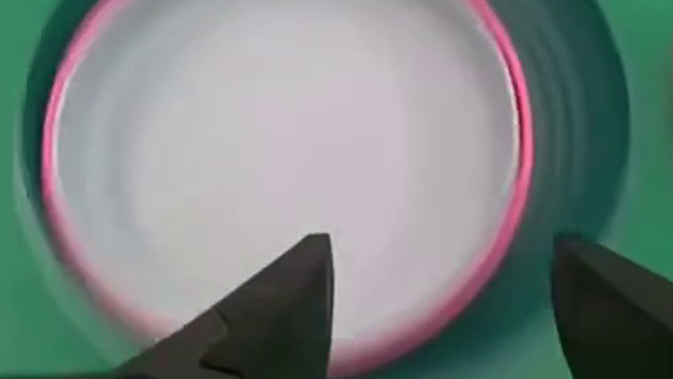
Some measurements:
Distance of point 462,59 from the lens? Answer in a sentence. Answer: From where the picture was taken, point 462,59 is about 0.230 meters away.
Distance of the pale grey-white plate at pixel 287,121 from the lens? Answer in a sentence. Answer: From where the picture was taken, the pale grey-white plate at pixel 287,121 is about 0.241 meters away.
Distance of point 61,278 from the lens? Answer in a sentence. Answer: From where the picture was taken, point 61,278 is about 0.213 meters away.
